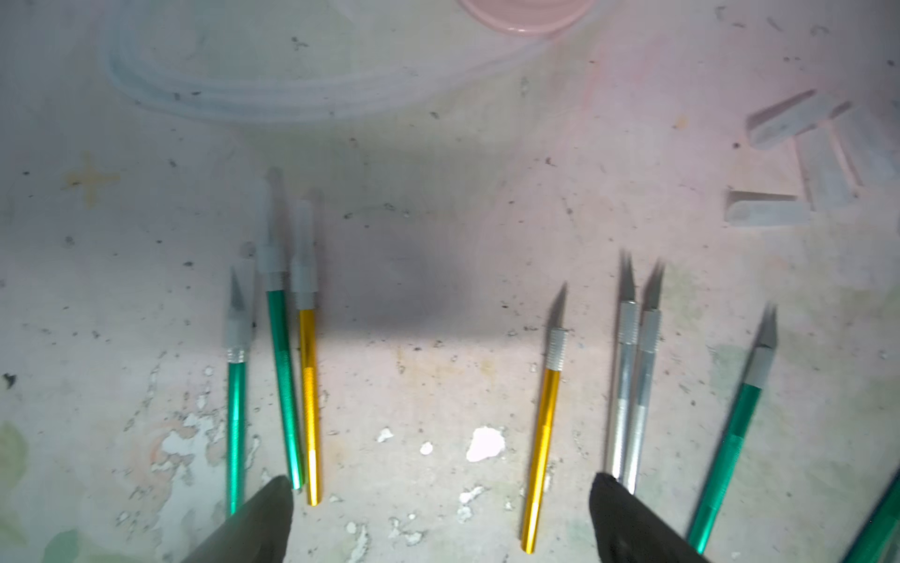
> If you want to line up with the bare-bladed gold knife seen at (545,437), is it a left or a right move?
Right
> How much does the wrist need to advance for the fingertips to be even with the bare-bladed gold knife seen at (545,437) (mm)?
55mm
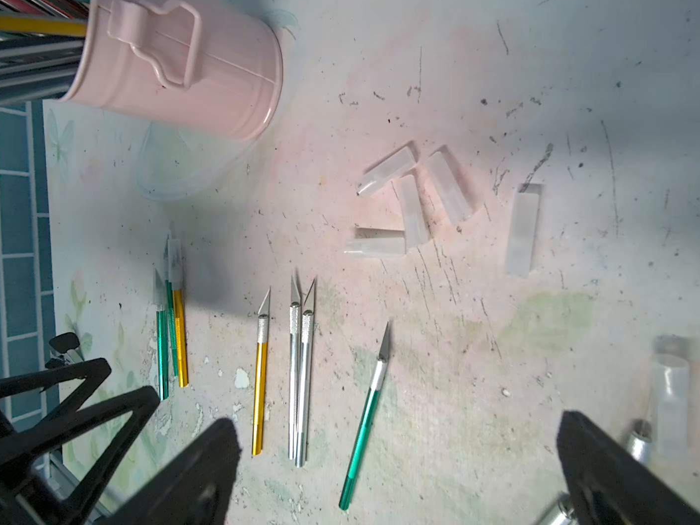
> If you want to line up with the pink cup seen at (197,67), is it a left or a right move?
Left
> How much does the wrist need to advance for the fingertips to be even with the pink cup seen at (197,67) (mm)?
164mm
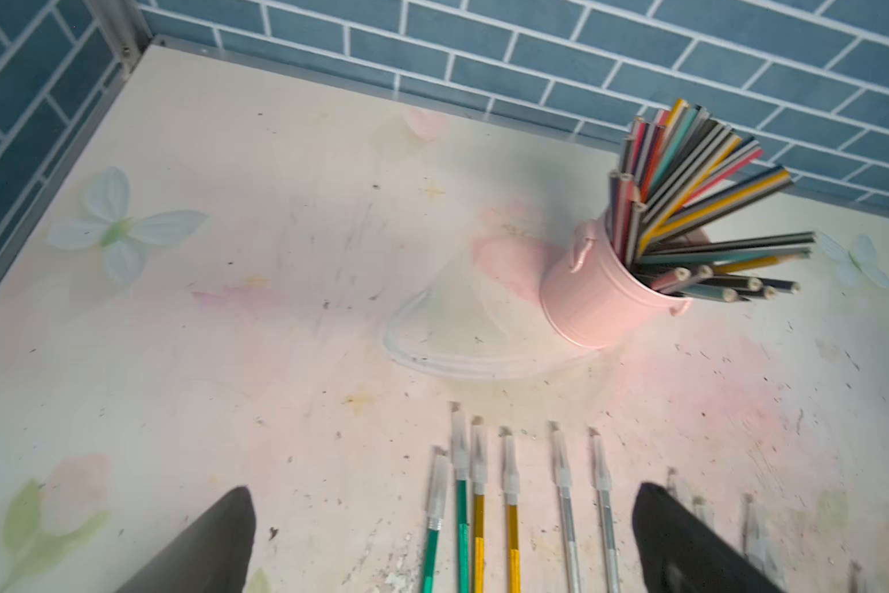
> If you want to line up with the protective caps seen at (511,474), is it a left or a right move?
Right
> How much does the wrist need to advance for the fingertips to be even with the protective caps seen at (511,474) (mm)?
141mm
